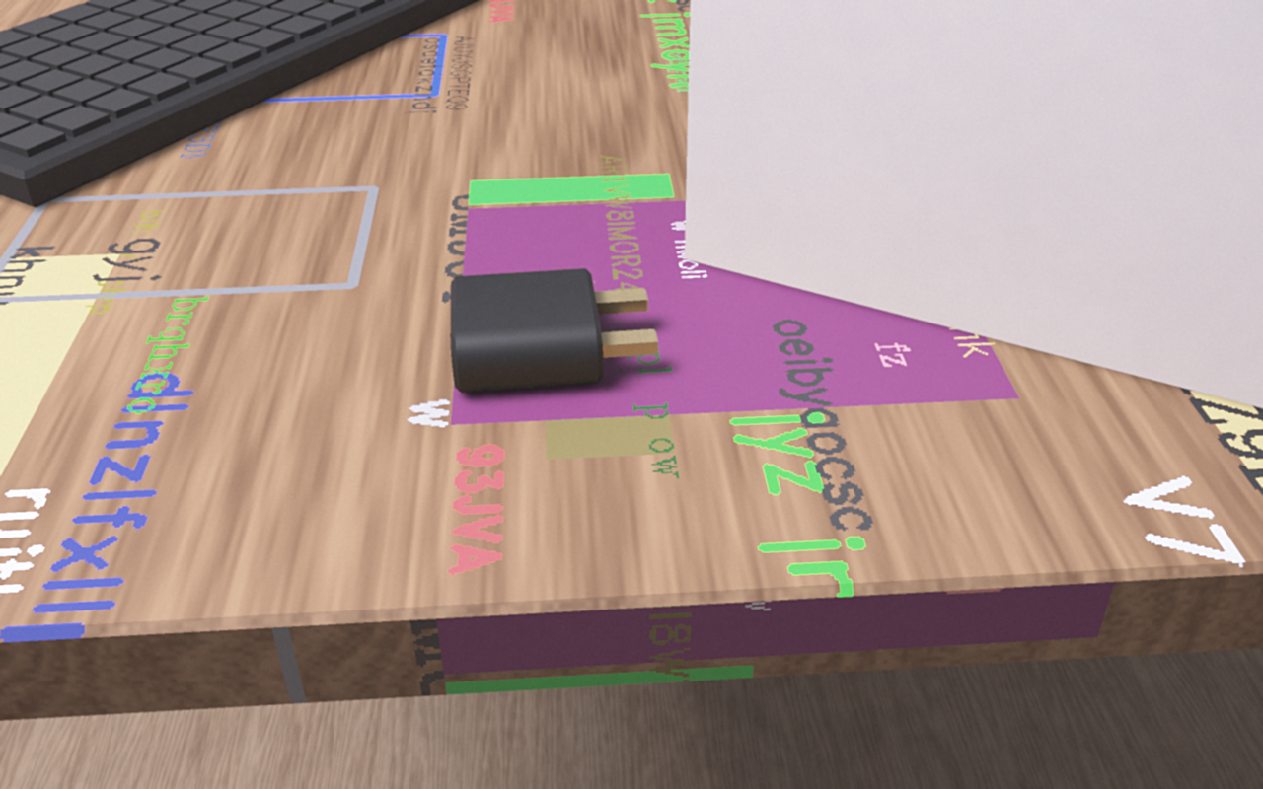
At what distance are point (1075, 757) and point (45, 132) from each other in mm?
1010

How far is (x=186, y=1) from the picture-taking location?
1.803ft

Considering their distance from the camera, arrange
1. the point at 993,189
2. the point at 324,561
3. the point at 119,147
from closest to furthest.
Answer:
the point at 324,561 → the point at 993,189 → the point at 119,147

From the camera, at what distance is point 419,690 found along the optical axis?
28.4cm

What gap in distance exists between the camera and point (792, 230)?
1.208 feet

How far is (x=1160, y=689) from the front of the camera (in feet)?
3.884

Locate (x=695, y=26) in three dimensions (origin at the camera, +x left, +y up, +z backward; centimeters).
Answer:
(-1.8, 10.4, -34.8)

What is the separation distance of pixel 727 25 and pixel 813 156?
0.044 metres

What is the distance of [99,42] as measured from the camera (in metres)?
0.508

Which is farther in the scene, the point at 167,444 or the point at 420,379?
the point at 420,379

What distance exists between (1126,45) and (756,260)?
0.407 ft

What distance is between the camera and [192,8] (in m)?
0.543

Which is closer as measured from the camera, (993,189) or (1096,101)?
(1096,101)

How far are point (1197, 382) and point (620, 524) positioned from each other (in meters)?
0.164

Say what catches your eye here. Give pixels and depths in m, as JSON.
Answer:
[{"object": "charger", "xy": [538, 329], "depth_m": 0.328}]

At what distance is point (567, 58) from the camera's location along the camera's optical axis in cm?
53.7

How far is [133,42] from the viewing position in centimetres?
50.8

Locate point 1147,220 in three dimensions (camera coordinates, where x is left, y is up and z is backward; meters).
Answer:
(-0.132, 0.045, -0.315)
